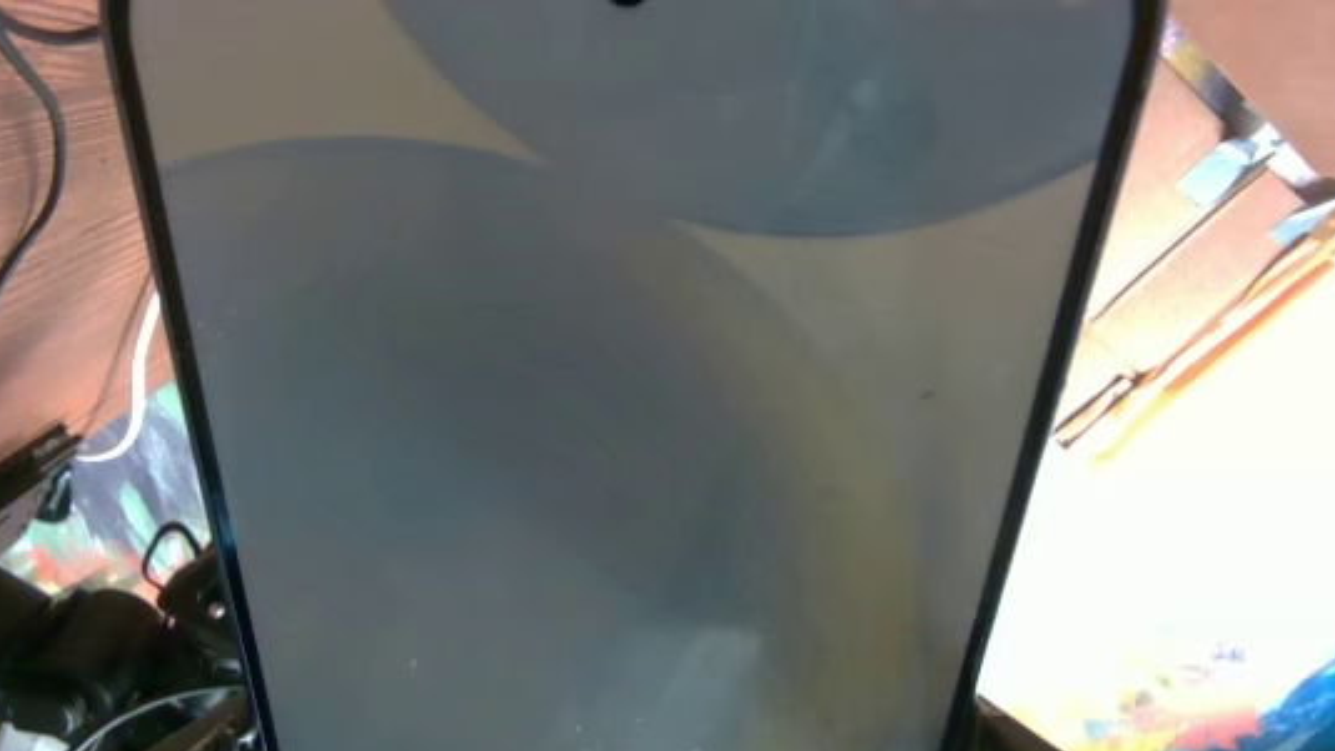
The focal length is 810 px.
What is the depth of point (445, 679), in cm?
8.2
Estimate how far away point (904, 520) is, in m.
0.07
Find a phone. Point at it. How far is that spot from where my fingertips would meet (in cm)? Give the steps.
Where the fingertips would meet: pixel (570, 738), depth ≈ 9.5 cm
Phone: pixel (622, 263), depth ≈ 6.6 cm
Ahead = object depth − fingertip depth = 6.6 − 9.5 = -2.9 cm
Right of the fingertips ≈ 0.5 cm
Down from the fingertips ≈ -4.9 cm
Straight-line distance = √(ahead² + right² + down²) = √((-2.9)² + 0.5² + (-4.9)²) = 5.7 cm
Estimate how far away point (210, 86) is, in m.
0.06
